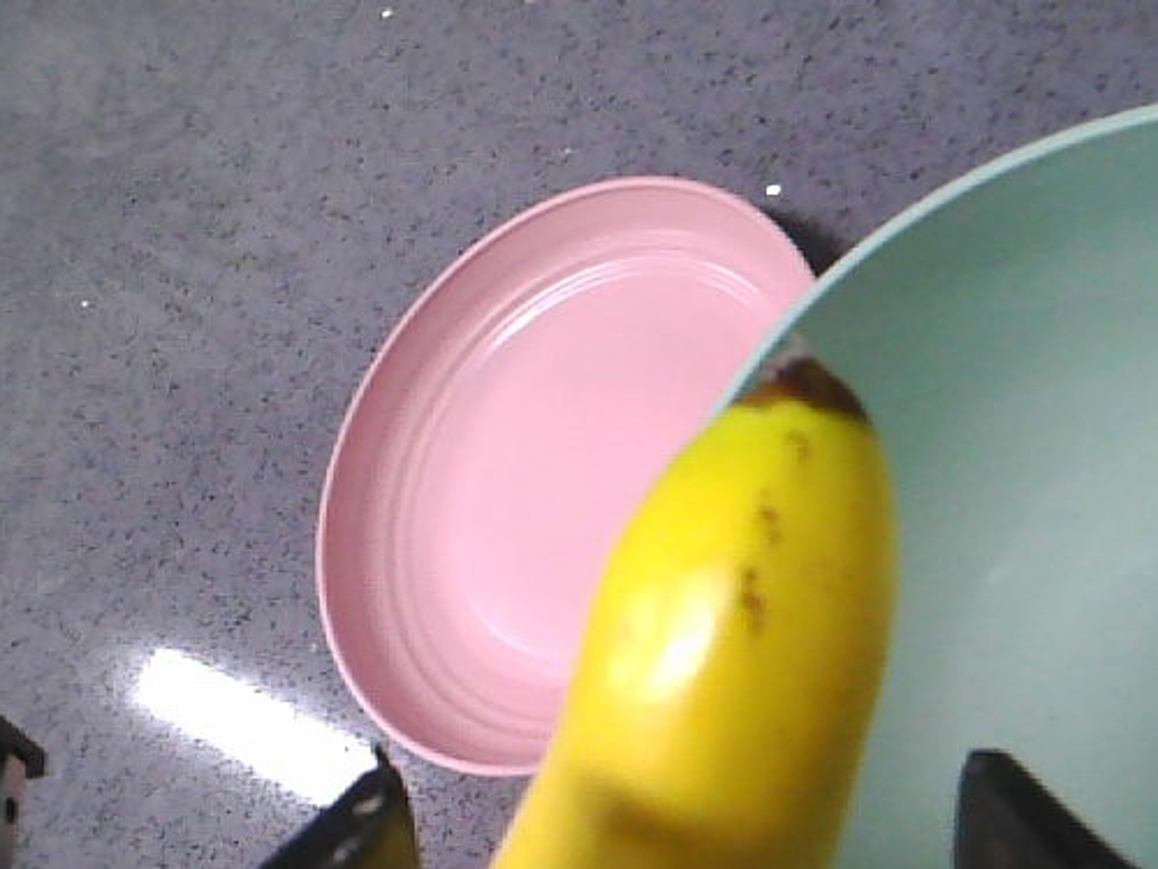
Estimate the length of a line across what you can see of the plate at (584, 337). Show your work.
Actual size ≈ 19.3 cm
Opposite edges: (371, 712), (675, 179)
Size in the image = √((675 − 371)² + (712 − 179)²) = 614 px
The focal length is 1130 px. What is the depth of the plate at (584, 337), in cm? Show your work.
Distance = focal length × actual size ÷ size in the image = 1130 × 19.3 ÷ 614 = 35.5 cm
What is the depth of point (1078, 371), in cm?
25.3
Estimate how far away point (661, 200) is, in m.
0.37
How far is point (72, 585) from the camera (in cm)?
51.4
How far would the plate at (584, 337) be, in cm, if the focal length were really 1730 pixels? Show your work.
Distance = focal length × actual size ÷ size in the image = 1730 × 19.3 ÷ 614 = 54.4 cm
